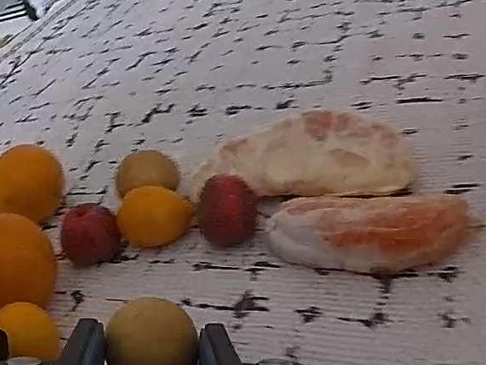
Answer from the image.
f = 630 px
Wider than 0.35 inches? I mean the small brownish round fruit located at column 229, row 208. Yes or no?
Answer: Yes.
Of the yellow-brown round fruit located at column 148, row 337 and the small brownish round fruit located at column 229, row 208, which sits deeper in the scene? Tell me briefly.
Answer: the small brownish round fruit
